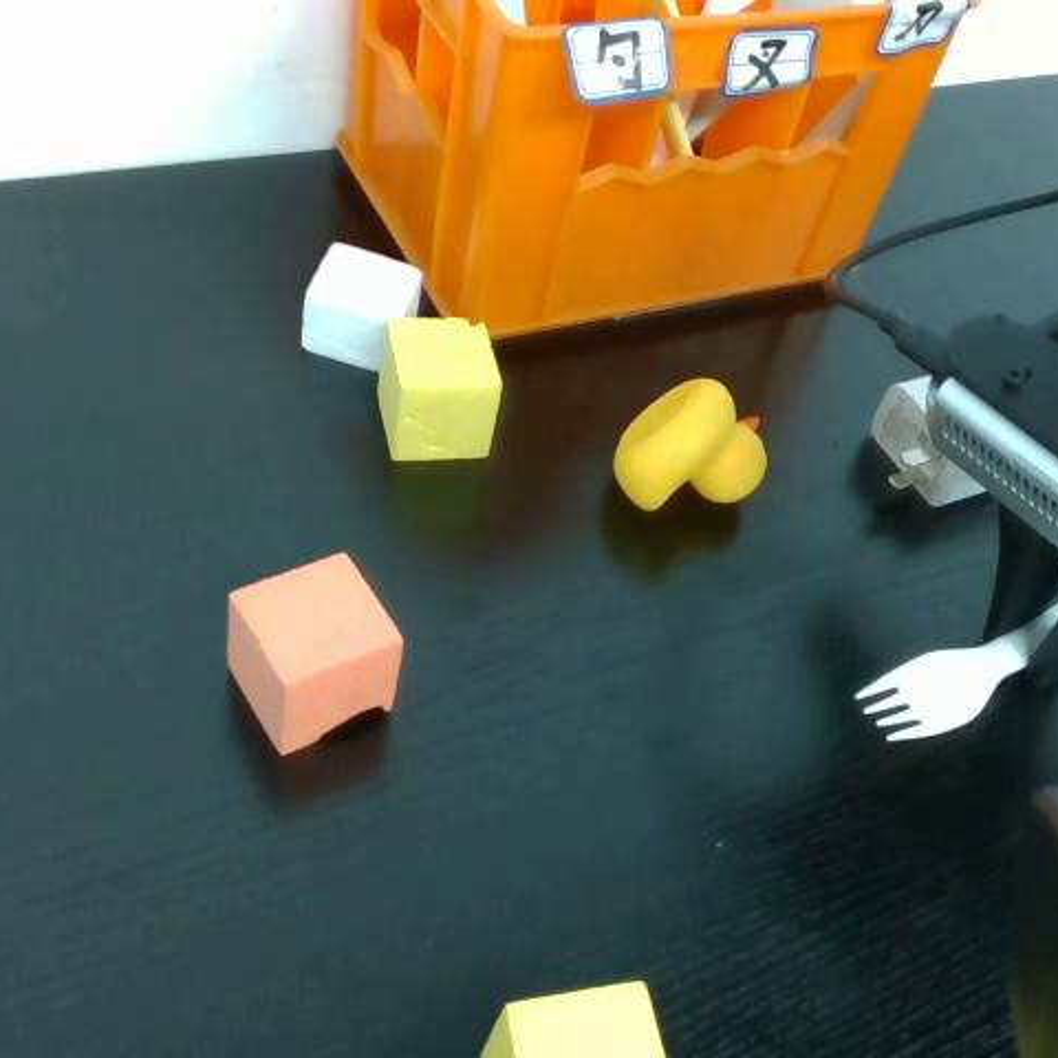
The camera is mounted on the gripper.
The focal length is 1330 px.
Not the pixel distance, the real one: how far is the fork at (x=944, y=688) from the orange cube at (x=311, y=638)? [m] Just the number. 0.208
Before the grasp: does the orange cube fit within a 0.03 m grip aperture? No.
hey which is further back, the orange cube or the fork fork
